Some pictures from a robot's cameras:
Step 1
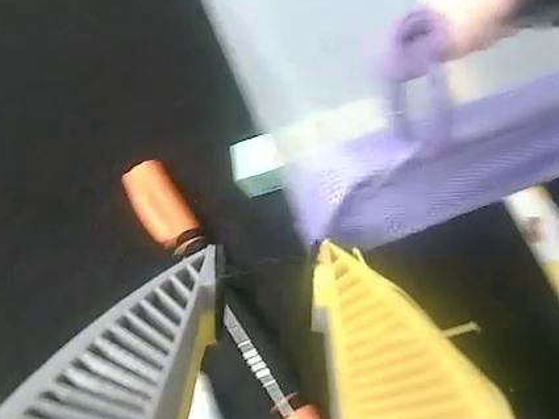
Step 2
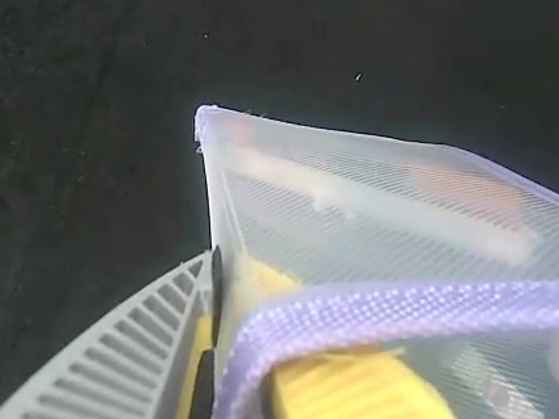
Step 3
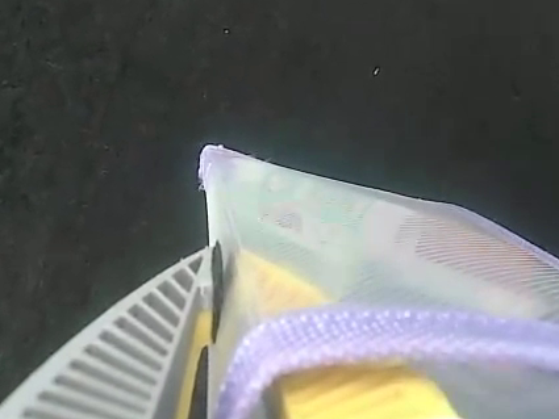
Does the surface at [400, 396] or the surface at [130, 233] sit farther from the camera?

the surface at [130, 233]

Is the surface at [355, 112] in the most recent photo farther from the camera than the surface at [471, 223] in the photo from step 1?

yes

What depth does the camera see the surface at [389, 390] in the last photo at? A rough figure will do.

3 in

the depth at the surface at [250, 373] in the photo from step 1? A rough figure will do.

9 in

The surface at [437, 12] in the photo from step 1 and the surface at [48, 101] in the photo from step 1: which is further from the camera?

the surface at [48, 101] in the photo from step 1

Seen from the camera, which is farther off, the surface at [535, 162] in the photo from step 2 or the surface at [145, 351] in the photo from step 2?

the surface at [535, 162] in the photo from step 2

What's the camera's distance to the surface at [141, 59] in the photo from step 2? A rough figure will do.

12 in

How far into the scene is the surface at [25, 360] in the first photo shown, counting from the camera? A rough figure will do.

11 in

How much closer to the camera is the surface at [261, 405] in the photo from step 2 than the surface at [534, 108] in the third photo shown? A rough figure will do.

8 in

